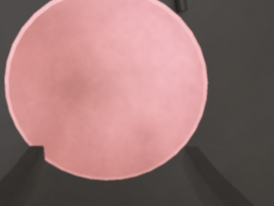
From the camera, how far is the bowl at [106, 83]? Tell me briefly.
The range from the camera to the bowl at [106, 83] is 246 mm.
Which is nearest the camera out of pixel [5, 52] and pixel [248, 145]? Tell me briefly.
Of pixel [5, 52] and pixel [248, 145], the camera is closer to pixel [5, 52].
If I'm looking through this camera, how far away is pixel [206, 15]? Tell me briefly.
From where the picture was taken, pixel [206, 15] is about 237 mm away.
How far do you reckon pixel [268, 40] is from the bowl at [106, 83]? Tell me briefly.
The distance from pixel [268, 40] to the bowl at [106, 83] is 167 mm.
Could you work out the distance between pixel [248, 145] and pixel [135, 112]? Tell me briefly.
A straight line from pixel [248, 145] to pixel [135, 112] would be 140 mm long.
please estimate depth for pixel [93, 183]
Tell me briefly.
Seen from the camera, pixel [93, 183] lies at a depth of 293 mm.
